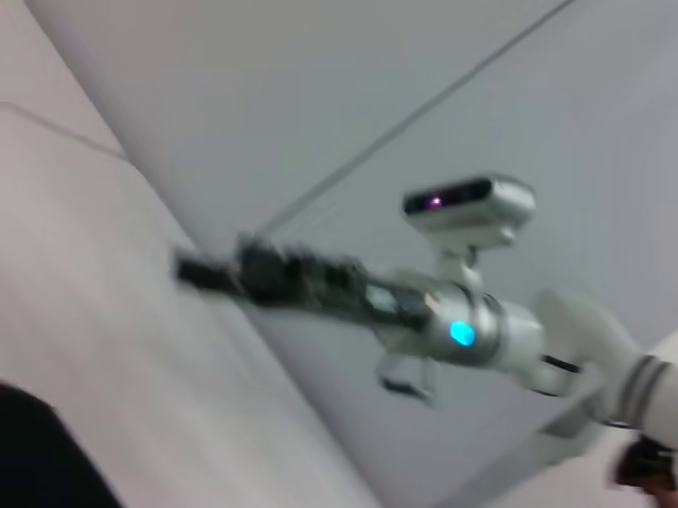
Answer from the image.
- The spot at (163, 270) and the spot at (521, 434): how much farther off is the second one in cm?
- 14.9 centimeters.
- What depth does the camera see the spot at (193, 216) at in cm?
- 82.1 centimeters.
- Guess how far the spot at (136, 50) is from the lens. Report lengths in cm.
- 82.3 centimeters.
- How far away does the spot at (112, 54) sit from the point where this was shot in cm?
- 82.6 centimeters.
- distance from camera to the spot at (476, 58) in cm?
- 78.5 centimeters.
